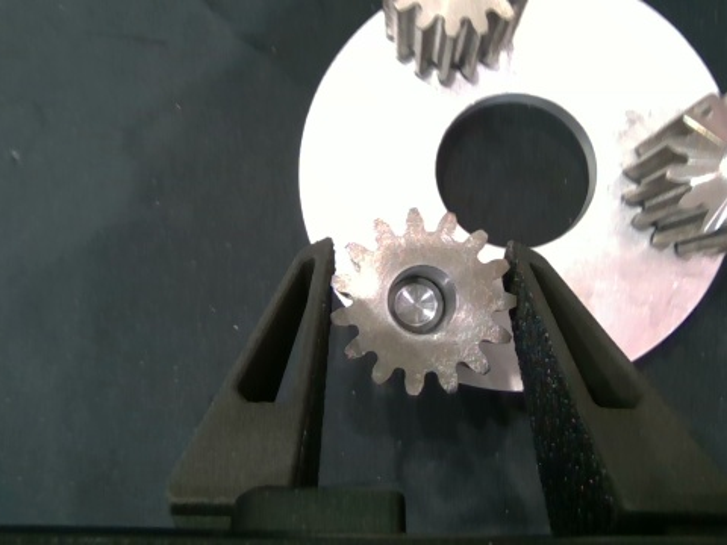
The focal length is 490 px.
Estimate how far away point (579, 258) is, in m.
0.157
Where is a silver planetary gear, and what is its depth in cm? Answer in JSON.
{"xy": [449, 32], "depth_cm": 14.3}
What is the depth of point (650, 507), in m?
0.063
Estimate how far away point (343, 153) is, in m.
0.164
